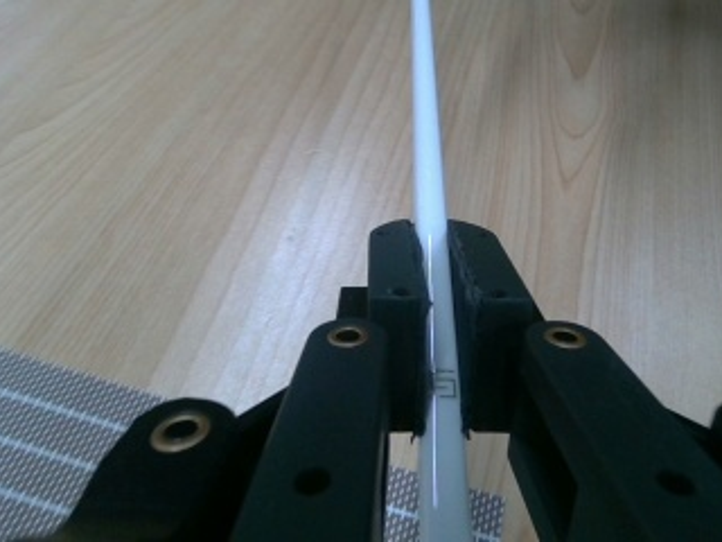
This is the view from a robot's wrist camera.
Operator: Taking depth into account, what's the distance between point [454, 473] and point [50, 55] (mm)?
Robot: 270 mm
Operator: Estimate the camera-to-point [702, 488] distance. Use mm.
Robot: 47 mm
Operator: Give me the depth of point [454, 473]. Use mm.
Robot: 76 mm
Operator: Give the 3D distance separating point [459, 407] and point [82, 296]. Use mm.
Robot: 154 mm
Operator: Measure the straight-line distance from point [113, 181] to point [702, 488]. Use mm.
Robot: 219 mm
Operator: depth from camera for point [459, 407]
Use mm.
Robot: 84 mm
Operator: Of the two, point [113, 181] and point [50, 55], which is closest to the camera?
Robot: Point [113, 181]
